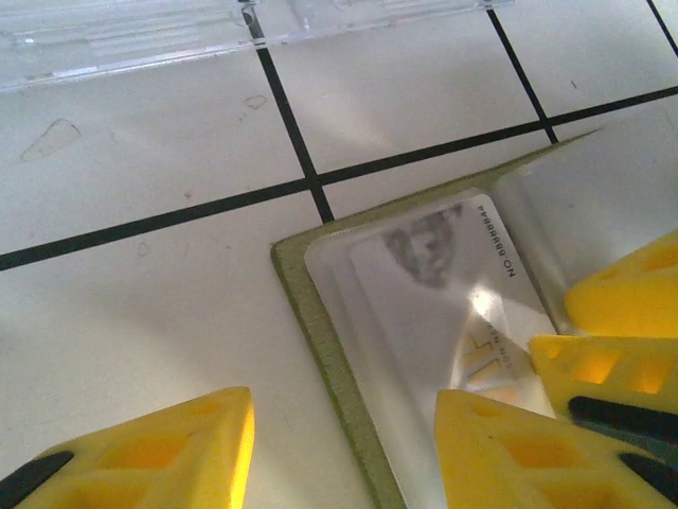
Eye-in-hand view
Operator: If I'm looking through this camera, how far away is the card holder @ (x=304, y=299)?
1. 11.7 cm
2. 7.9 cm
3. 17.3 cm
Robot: 1.
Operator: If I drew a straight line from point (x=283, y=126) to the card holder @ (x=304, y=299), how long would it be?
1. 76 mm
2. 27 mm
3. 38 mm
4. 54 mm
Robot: 4.
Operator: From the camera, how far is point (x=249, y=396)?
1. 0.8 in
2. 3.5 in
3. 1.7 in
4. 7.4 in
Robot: 2.
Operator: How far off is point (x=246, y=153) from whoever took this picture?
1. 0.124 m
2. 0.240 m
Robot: 1.
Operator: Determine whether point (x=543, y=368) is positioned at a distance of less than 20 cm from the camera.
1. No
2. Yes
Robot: 2.
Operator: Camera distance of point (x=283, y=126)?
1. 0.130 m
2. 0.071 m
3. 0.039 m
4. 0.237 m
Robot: 1.
